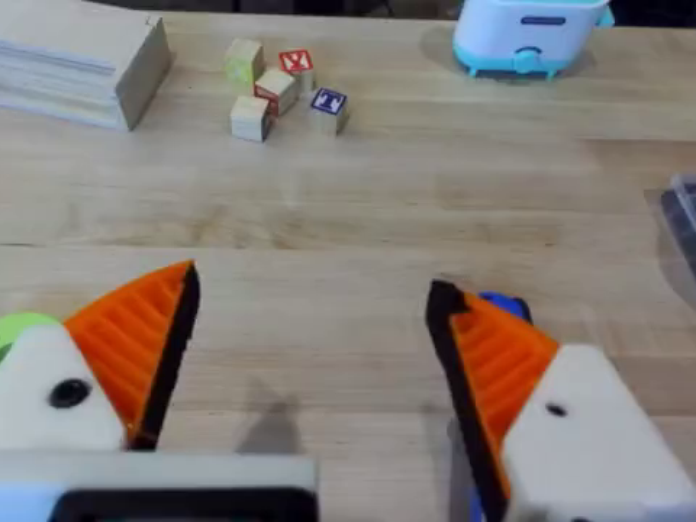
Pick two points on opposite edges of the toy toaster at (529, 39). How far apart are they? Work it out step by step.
Actual span ≈ 12.7 cm
Endpoints: (454, 39), (586, 39)
Span in pixels = 586 - 454 = 132 px
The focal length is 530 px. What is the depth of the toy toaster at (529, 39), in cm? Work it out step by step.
Distance from the camera = focal length · actual span / span in pixels = 530 · 12.7 / 132 = 51.0 cm
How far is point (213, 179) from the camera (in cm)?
49.2
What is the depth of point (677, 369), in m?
0.415
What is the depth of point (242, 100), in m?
0.501
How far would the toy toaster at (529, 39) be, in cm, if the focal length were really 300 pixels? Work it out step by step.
Distance from the camera = focal length · actual span / span in pixels = 300 · 12.7 / 132 = 28.9 cm
